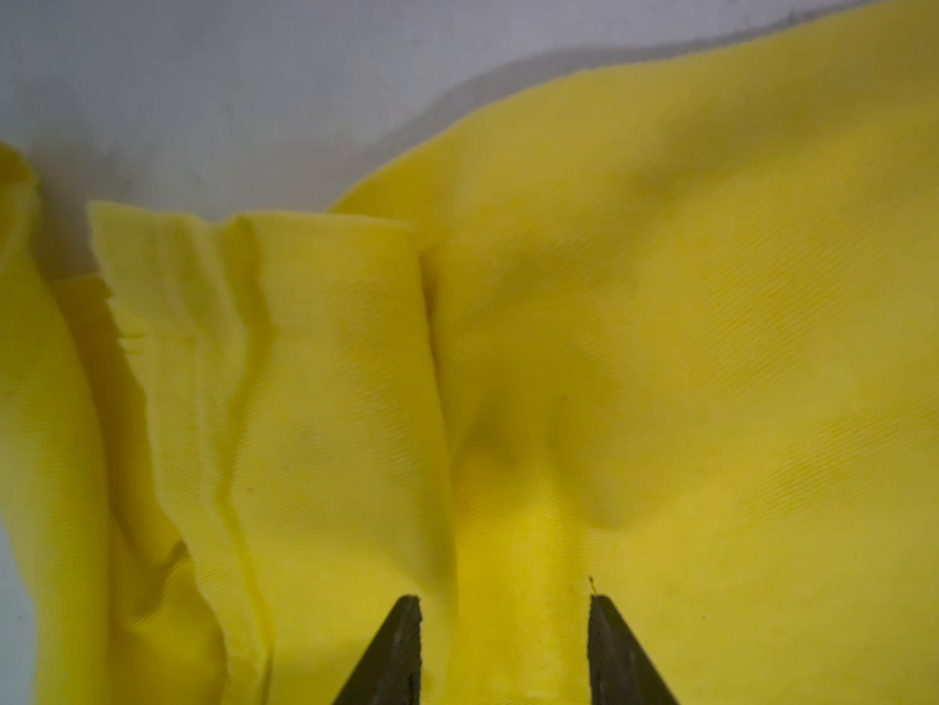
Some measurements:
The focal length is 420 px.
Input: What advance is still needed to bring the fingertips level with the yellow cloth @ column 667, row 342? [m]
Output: 0.026 m
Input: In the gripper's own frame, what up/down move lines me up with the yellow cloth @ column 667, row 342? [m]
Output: up: 0.051 m
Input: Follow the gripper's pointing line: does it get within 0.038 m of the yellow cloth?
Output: no
